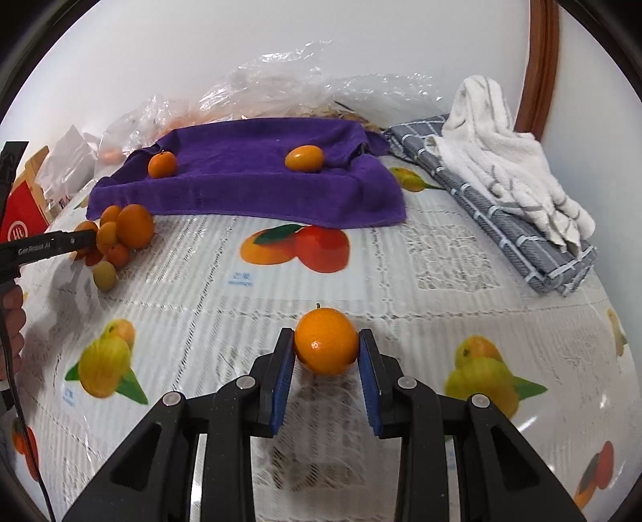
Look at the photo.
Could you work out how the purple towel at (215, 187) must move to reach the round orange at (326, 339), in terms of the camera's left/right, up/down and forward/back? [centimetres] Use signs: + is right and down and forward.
(9.9, 10.4, -9.5)
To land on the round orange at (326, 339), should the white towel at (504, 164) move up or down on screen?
down
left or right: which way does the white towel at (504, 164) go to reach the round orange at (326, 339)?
left
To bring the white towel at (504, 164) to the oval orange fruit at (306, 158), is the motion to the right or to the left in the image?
left
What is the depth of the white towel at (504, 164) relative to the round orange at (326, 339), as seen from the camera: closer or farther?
farther
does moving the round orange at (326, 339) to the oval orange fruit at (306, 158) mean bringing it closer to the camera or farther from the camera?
farther
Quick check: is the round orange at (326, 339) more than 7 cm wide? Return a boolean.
False
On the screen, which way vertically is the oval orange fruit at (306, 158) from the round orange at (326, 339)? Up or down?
up
